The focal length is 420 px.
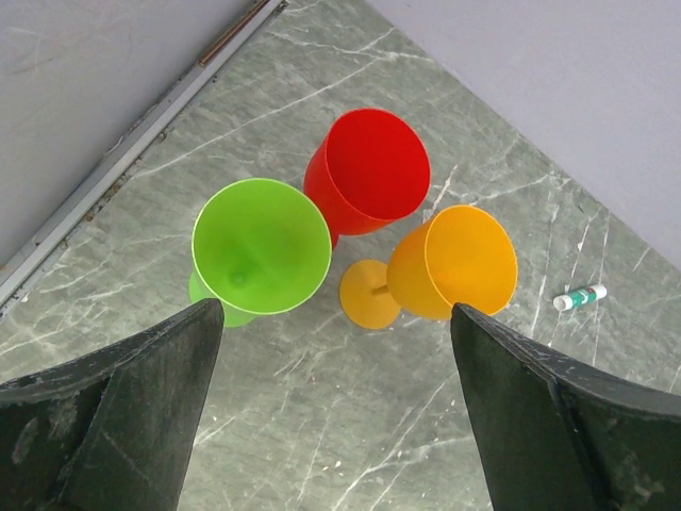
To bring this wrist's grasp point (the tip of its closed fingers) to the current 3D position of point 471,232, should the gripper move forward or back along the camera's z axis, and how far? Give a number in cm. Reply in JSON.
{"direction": "forward", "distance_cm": 18.1}

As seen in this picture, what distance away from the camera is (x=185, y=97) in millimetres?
433

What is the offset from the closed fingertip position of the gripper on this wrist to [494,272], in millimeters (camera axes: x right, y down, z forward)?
(121, -8, 179)

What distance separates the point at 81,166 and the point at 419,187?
0.301 m

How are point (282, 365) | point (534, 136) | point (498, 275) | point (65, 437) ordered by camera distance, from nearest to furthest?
point (65, 437), point (498, 275), point (282, 365), point (534, 136)

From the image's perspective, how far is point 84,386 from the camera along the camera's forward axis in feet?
0.246

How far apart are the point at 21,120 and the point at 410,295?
0.288 m

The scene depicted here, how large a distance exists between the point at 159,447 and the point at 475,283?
0.288 m

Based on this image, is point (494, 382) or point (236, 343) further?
point (236, 343)

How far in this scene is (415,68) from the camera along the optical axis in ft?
1.772

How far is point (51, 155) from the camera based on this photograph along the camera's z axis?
0.319 meters

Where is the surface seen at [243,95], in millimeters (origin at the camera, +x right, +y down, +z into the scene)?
(-103, -174, 442)

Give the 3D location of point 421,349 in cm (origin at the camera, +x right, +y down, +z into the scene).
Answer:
(9.0, 10.0, 45.5)

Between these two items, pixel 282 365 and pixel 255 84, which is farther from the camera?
pixel 255 84

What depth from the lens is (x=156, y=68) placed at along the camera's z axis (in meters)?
0.389

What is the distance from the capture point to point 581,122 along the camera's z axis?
531 millimetres

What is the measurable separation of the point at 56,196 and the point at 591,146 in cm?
62.3

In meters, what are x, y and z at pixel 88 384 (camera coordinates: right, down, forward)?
(-0.046, 0.023, 0.076)

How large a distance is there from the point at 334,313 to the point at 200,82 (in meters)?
0.284

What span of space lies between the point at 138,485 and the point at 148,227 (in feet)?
1.071

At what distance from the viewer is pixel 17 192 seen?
307 millimetres

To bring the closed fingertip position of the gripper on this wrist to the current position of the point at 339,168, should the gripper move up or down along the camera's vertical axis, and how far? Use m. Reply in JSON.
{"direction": "up", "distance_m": 0.094}

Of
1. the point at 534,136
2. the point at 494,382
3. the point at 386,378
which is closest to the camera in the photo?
the point at 494,382

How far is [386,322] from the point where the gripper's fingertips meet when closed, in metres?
0.304

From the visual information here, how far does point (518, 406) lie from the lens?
3.61 inches

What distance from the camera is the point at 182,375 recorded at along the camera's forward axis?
11.5 centimetres

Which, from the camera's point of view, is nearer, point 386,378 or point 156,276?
point 156,276
